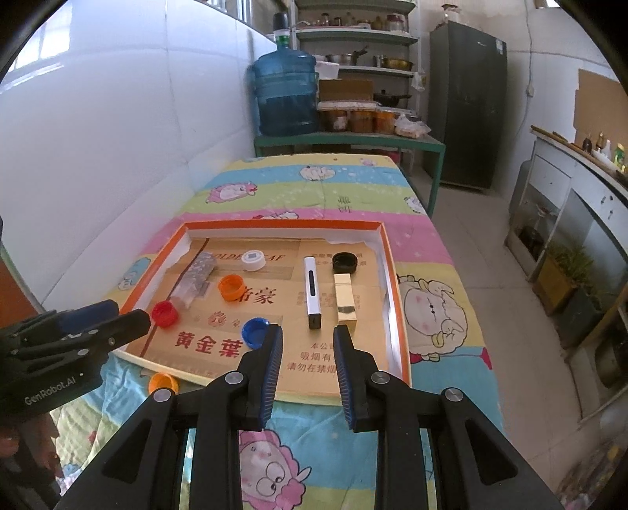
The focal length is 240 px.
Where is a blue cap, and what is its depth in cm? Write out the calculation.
Position in the image: (254, 330)
Edges: (248, 346), (259, 317)
Span in the image = √((259 - 248)² + (346 - 317)²) = 31 px
True span ≈ 3.0 cm
Distance = focal length · true span / span in the image = 240 · 3.0 / 31 = 23.2 cm
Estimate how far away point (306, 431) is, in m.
0.159
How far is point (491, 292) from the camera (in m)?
0.904
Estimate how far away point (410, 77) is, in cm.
143.3
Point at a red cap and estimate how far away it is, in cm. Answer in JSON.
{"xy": [164, 314], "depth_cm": 24.0}
